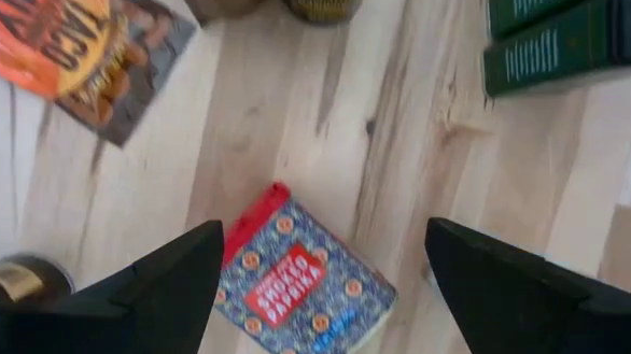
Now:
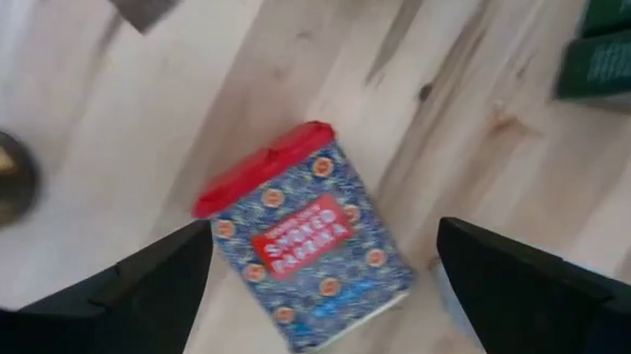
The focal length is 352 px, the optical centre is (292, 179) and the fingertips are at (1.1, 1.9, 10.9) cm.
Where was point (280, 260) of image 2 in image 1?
[272, 310]
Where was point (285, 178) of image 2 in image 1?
[257, 241]
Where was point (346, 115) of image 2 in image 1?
[306, 166]
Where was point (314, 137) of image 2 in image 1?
[271, 201]
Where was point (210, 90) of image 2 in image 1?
[187, 178]
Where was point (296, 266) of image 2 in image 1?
[287, 311]
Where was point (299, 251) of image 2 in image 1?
[286, 298]
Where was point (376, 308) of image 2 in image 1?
[367, 331]
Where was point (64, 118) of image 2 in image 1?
[75, 233]
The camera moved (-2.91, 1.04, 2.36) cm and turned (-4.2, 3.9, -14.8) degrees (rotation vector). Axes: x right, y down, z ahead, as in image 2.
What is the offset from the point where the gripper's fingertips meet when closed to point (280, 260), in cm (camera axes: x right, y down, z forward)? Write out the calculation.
In image 1: (272, 310)
Lens distortion: small
Without the rotation = (272, 310) rotated by (4.2, -3.9, 14.8) degrees = (220, 270)
Parallax in x = 220 − 280 = -60 px
Pixels from centre = 220 − 292 = -72 px
Depth = (focal length × move right − pixels from centre × move ahead) ÷ parallax = (352 × (-2.91) − (-72) × 2.36) ÷ (-60) = (-1024.32 − (-169.92)) ÷ (-60) = -854.4 ÷ (-60) = 14.2 cm
Right of the camera = (x − centre x) × depth ÷ focal length = (280 − 292) × 14.2 ÷ 352 = -0.5 cm
Down from the camera = (y − centre y) × depth ÷ focal length = (260 − 179) × 14.2 ÷ 352 = 3.3 cm
From the fingertips = (right, down, depth) − fingertips = (-0.5, 3.3, 14.2) − (1.1, 1.9, 10.9) = (-1.6, 1.4, 3.3) cm
Between the fingers? no
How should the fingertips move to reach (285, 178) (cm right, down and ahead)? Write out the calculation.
In image 1: (257, 241)
Lens distortion: small
Without the rotation = (257, 241) rotated by (4.2, -3.9, 14.8) degrees = (222, 201)
Parallax in x = 222 − 285 = -63 px
Pixels from centre = 222 − 292 = -70 px
Depth = (focal length × move right − pixels from centre × move ahead) ÷ parallax = (352 × (-2.91) − (-70) × 2.36) ÷ (-63) = (-1024.32 − (-165.2)) ÷ (-63) = -859.12 ÷ (-63) = 13.6 cm
Right of the camera = (x − centre x) × depth ÷ focal length = (285 − 292) × 13.6 ÷ 352 = -0.3 cm
Down from the camera = (y − centre y) × depth ÷ focal length = (178 − 179) × 13.6 ÷ 352 = 0.0 cm
From the fingertips = (right, down, depth) − fingertips = (-0.3, 0.0, 13.6) − (1.1, 1.9, 10.9) = (-1.4, -1.9, 2.7) cm
Between the fingers? no
